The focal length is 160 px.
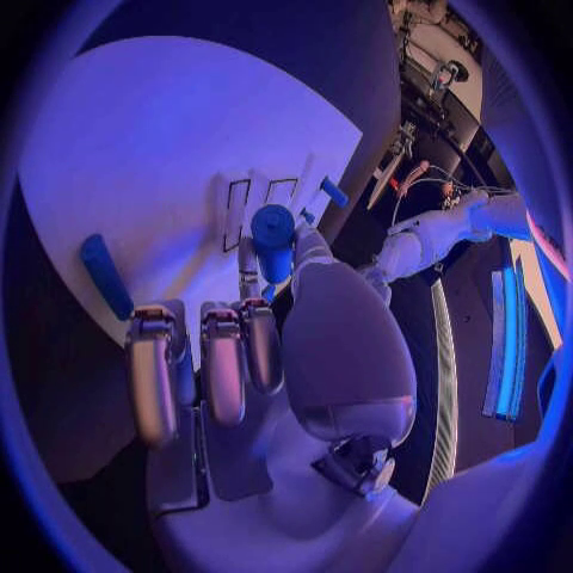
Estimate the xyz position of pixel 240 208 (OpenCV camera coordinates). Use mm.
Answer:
(-34, -49, 118)

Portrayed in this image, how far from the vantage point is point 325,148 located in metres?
0.17

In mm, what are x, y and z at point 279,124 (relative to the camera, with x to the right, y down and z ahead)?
(-3, -105, 105)

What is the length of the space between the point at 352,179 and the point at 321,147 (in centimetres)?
26.2

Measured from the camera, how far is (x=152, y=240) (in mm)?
82

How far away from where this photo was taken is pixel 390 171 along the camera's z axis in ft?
3.96

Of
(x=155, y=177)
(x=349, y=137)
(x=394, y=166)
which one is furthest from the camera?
(x=394, y=166)

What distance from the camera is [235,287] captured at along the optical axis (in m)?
0.22

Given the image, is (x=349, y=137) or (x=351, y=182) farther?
(x=351, y=182)

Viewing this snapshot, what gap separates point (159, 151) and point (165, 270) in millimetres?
72

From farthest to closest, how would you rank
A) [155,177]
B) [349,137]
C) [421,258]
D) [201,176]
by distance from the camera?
[421,258] → [349,137] → [201,176] → [155,177]

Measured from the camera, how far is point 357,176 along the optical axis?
0.39 meters

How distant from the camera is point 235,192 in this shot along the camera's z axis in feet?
0.34

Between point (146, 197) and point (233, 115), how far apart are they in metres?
0.07

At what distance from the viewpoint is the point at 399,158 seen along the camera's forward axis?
108.8cm

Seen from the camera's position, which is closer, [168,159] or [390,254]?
[168,159]

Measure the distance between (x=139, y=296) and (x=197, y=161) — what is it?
90 millimetres

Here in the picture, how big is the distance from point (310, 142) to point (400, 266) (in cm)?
33.0

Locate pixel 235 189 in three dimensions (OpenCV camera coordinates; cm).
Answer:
(-3.3, -5.4, 10.1)

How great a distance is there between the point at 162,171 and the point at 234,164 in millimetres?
52

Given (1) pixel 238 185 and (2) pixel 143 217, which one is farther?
(1) pixel 238 185

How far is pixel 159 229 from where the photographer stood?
83 millimetres

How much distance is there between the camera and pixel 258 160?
0.12m
